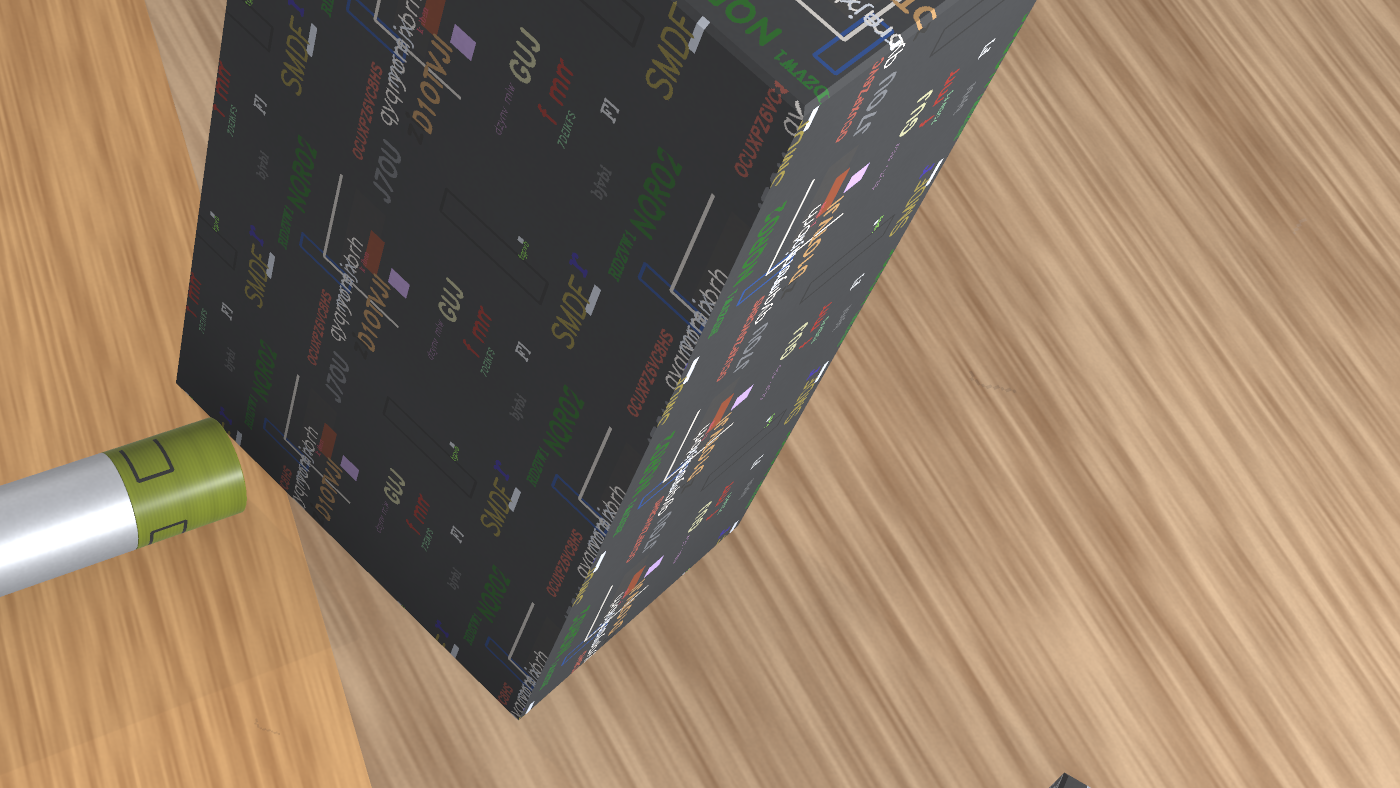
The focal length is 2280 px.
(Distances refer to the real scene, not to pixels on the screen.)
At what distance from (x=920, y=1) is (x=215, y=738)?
0.631 ft

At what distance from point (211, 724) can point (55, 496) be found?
0.157ft

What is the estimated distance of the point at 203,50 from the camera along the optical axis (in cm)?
47.5

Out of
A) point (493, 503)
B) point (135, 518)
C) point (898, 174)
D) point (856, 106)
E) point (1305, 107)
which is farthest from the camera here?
point (1305, 107)

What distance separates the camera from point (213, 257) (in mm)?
392

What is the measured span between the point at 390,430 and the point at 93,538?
57 mm

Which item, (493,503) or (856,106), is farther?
(493,503)

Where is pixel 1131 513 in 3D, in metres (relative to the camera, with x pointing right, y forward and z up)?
(0.090, 0.474, -0.025)

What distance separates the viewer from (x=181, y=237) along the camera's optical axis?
17.69 inches

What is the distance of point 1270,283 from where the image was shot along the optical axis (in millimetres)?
519

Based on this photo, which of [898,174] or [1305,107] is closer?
[898,174]

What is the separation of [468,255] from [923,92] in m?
0.07

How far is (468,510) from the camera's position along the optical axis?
0.38 m

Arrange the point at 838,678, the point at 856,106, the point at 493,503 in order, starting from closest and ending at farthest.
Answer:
the point at 856,106 → the point at 493,503 → the point at 838,678

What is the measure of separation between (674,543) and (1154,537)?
0.12 m

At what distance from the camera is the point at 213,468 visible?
1.327 ft

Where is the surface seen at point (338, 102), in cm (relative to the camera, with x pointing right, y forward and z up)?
(-5.3, 33.7, 4.3)

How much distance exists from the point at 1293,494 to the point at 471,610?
0.622 ft

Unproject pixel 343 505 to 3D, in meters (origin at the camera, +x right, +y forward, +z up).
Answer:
(-0.064, 0.411, -0.020)

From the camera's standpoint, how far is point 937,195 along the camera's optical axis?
0.51 m

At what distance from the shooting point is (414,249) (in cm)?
34.6

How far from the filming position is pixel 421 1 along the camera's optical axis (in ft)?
1.01
